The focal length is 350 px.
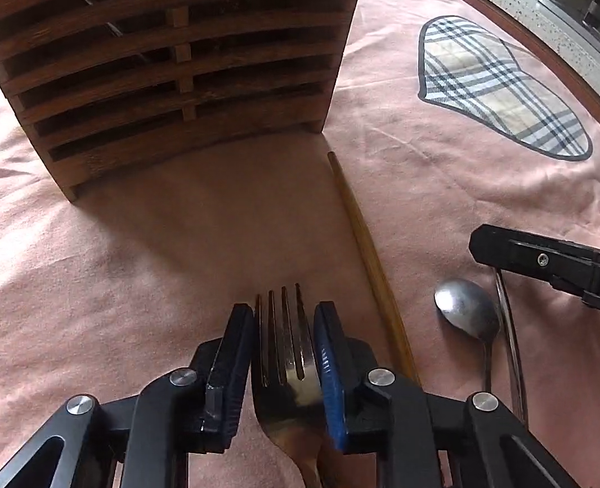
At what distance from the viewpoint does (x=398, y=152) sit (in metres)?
0.181

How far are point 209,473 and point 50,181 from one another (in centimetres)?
15.0

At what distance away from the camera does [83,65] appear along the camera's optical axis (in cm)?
9.0

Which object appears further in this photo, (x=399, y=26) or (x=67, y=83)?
(x=399, y=26)

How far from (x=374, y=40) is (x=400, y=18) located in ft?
0.242

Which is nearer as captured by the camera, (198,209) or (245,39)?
(245,39)

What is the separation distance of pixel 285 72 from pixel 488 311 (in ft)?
0.448

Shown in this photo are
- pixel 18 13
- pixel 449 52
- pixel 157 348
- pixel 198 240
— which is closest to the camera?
pixel 18 13

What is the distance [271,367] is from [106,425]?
59 mm

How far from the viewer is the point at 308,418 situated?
10.2cm

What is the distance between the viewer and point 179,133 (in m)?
0.141

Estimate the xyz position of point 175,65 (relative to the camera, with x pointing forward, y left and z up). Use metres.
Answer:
(0.111, 0.045, 0.066)

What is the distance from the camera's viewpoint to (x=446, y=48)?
25.7cm

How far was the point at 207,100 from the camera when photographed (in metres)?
0.131

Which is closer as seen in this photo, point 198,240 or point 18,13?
point 18,13

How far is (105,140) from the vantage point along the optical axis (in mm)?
124

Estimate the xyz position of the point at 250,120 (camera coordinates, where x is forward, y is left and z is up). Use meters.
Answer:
(0.154, 0.023, 0.058)

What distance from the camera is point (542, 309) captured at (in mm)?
144

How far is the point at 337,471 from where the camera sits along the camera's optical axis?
0.334 feet

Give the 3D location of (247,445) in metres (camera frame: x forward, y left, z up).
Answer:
(0.103, 0.017, -0.069)

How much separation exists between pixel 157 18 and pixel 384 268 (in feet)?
0.426

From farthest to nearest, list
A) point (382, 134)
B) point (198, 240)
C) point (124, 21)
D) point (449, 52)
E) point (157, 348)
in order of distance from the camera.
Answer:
point (449, 52) → point (382, 134) → point (198, 240) → point (157, 348) → point (124, 21)

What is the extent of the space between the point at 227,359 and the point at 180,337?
0.037 m
